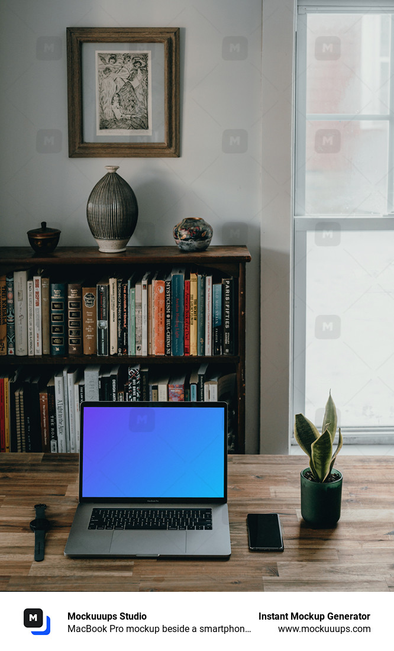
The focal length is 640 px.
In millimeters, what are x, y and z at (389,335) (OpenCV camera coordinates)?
(929, 50, 3078)

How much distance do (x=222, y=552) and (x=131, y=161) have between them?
6.04 feet

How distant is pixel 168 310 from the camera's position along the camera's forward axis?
2.60 meters

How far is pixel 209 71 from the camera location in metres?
2.73

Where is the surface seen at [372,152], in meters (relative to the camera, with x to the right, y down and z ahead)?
(0.80, -0.79, 2.90)

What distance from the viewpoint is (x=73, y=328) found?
103 inches

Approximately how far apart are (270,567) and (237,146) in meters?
1.88

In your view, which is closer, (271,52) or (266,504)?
(266,504)

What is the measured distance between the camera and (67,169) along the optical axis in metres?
2.81

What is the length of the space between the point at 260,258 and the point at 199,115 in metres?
0.67

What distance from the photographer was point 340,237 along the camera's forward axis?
2.99 metres

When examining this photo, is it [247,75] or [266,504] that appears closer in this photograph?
[266,504]

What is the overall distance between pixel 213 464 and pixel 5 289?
4.43 ft

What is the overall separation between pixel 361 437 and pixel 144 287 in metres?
1.37

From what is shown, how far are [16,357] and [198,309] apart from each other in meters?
0.77

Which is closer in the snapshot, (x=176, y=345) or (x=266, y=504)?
(x=266, y=504)

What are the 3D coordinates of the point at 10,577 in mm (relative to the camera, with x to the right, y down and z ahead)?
(-412, 559, 1413)

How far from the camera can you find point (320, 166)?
115 inches

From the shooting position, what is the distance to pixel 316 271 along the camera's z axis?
302 centimetres

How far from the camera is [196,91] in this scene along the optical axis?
9.00ft

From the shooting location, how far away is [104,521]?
161cm
